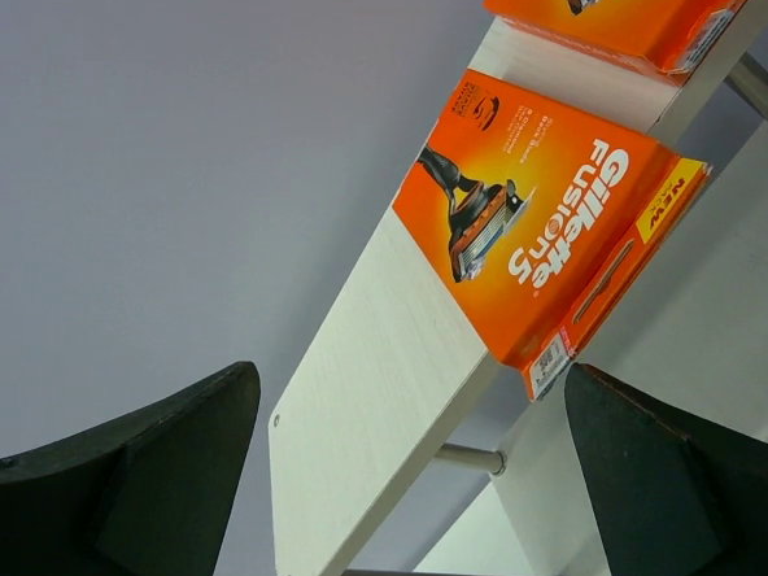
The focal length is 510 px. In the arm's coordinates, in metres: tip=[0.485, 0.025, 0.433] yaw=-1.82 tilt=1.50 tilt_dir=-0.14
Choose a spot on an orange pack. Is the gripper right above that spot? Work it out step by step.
Orange pack: at (537, 205)
Where the gripper would land: (563, 410)
Error right in the picture: about 0.009 m (as if seen from straight overhead; perspective puts the point's pixel left of the landing spot)
Error up in the picture: about 0.088 m
Picture right, in the arm's axes = (cos(yaw), sin(yaw)) = (cos(-1.82), sin(-1.82)) = (-0.247, -0.969)
Picture up, in the arm's axes = (-sin(yaw), cos(yaw)) = (0.969, -0.247)
Move = error right * picture right + error up * picture up = 0.009 * (-0.247, -0.969) + 0.088 * (0.969, -0.247) = (0.083, -0.030) m
Goal = tip + move = (0.485, 0.025) + (0.083, -0.030) = (0.568, -0.005) m
Distance to move = sqrt(0.083^2 + (-0.030)^2) = 0.088 m
Lined up (within 0.02 m)? 0.088 >= 0.02, so no
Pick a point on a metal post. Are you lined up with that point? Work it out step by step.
Metal post: at (750, 82)
Where the gripper would land: (563, 410)
Error right in the picture: about 0.054 m
Error up in the picture: about 0.303 m
Picture right, in the arm's axes = (cos(yaw), sin(yaw)) = (cos(-1.82), sin(-1.82)) = (-0.247, -0.969)
Picture up, in the arm's axes = (-sin(yaw), cos(yaw)) = (0.969, -0.247)
Move = error right * picture right + error up * picture up = 0.054 * (-0.247, -0.969) + 0.303 * (0.969, -0.247) = (0.280, -0.127) m
Goal = tip + move = (0.485, 0.025) + (0.280, -0.127) = (0.765, -0.102) m
Distance to move = sqrt(0.280^2 + (-0.127)^2) = 0.307 m
Lined up (within 0.02 m)? 0.307 >= 0.02, so no
